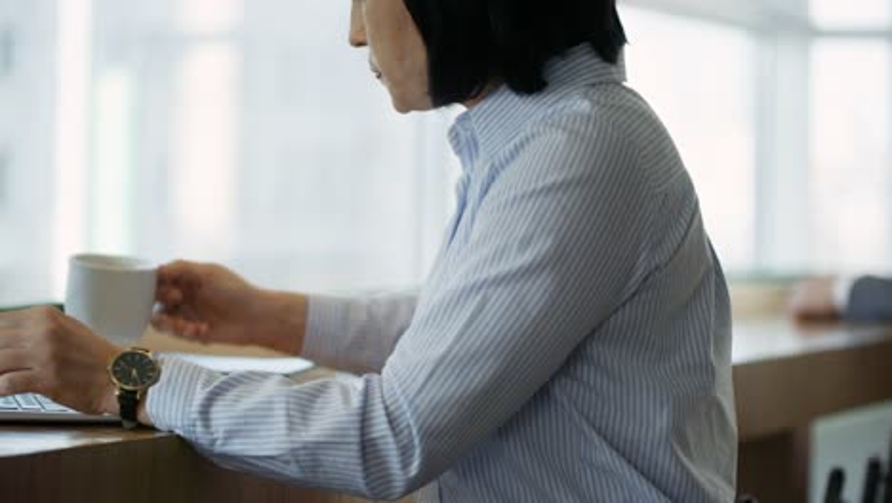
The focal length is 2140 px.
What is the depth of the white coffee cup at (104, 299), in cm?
204.7
